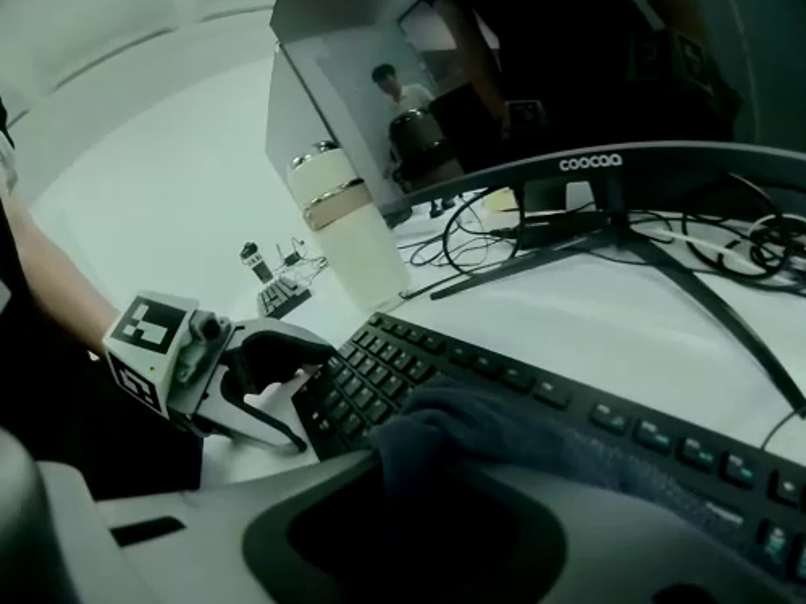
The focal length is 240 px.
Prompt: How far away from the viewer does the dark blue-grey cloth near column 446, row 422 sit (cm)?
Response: 10.4 cm.

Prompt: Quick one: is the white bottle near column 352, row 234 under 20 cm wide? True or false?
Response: True.

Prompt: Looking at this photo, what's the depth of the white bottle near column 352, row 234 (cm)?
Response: 25.7 cm.

